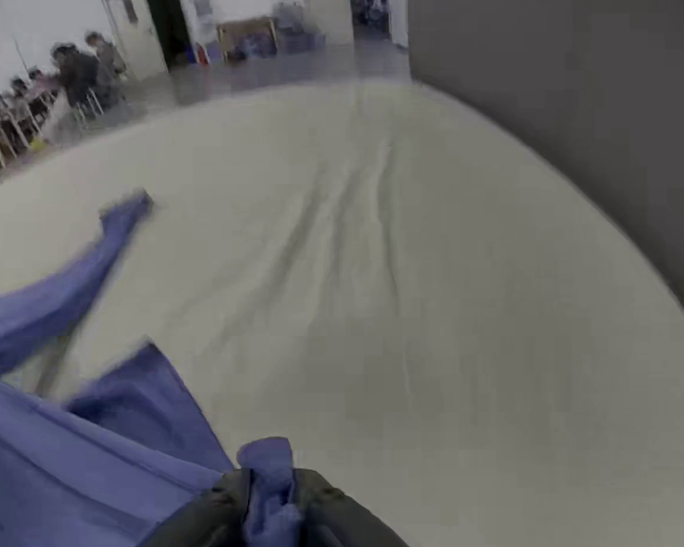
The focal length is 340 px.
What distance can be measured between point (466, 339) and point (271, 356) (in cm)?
19.3

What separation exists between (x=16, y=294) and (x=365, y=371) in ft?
1.703

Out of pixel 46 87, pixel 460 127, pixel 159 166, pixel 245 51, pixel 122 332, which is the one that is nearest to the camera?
pixel 122 332

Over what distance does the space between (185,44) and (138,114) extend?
355.8 cm

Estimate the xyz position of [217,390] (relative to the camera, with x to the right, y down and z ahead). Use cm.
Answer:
(-10.9, 10.4, 27.3)

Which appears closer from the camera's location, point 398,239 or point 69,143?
point 398,239

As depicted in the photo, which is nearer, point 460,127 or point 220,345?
point 220,345

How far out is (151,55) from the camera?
16.533 ft

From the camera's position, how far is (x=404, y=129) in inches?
27.90

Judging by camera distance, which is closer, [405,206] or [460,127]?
[405,206]

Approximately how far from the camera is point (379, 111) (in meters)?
0.806

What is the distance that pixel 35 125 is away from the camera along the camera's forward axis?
10.827 feet

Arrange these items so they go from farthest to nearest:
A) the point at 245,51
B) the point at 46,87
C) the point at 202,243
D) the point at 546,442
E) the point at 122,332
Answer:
the point at 245,51 → the point at 46,87 → the point at 202,243 → the point at 122,332 → the point at 546,442

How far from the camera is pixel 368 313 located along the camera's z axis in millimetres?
341

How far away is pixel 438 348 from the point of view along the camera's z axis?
31.4 cm

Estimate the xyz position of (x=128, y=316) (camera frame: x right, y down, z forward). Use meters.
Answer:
(-0.245, 0.043, 0.335)

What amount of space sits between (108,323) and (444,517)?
39.8cm

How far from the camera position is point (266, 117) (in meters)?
0.799

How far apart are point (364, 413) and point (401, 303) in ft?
0.422

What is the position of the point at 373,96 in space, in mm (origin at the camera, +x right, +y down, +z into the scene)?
(110, -517, 918)

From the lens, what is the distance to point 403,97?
91.3cm

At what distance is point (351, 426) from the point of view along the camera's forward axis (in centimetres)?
25.6

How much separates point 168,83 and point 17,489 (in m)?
6.154
